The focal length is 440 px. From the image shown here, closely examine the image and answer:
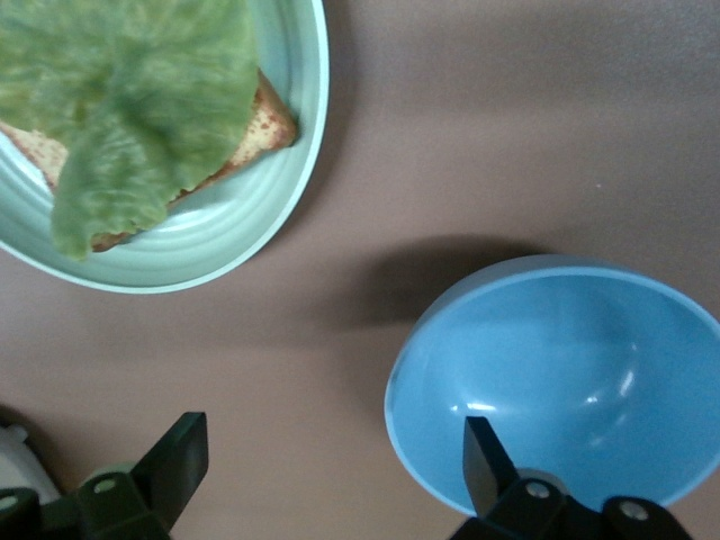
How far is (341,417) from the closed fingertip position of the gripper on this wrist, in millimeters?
100

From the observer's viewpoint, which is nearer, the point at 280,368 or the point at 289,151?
the point at 289,151

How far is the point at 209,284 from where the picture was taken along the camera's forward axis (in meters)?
0.23

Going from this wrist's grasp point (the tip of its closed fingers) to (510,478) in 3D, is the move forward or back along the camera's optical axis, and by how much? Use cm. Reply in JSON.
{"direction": "back", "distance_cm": 5.1}

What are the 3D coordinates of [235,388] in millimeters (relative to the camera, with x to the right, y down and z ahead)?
(-77, 69, 262)

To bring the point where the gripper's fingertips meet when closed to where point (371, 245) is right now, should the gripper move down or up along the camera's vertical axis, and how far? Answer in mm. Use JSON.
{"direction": "up", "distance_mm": 76}

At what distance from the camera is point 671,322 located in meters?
0.18

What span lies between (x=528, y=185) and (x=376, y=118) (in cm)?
7.2

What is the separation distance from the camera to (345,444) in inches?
10.63

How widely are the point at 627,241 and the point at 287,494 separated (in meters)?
0.26

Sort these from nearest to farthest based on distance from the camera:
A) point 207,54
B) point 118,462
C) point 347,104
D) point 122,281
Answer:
point 207,54 → point 347,104 → point 122,281 → point 118,462

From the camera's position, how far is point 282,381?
25.5 centimetres

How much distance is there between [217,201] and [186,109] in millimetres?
53

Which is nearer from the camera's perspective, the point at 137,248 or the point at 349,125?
the point at 349,125

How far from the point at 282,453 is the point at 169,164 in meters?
0.20

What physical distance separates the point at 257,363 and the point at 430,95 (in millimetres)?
170

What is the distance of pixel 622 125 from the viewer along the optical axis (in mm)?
176

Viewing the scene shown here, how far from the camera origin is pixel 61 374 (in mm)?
275

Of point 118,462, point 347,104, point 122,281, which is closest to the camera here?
point 347,104

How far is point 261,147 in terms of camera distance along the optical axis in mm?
172

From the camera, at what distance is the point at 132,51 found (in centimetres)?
15.8

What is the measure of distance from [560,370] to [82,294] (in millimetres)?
264

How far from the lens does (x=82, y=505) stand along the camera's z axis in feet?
0.32

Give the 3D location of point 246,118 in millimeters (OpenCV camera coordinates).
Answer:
(-44, -59, 165)

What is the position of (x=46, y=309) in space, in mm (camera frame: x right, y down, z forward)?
(-187, 21, 254)

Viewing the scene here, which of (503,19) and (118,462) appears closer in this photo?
(503,19)

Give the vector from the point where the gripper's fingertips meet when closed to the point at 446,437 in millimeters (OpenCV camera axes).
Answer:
(52, 19, 54)
